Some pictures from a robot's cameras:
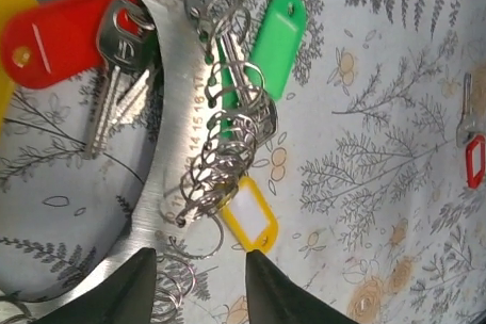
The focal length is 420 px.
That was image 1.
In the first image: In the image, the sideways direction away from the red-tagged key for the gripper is right.
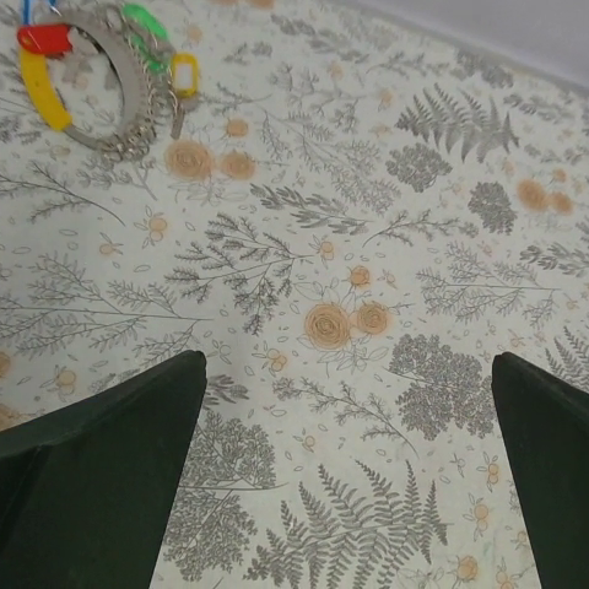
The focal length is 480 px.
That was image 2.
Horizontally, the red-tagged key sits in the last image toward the left.
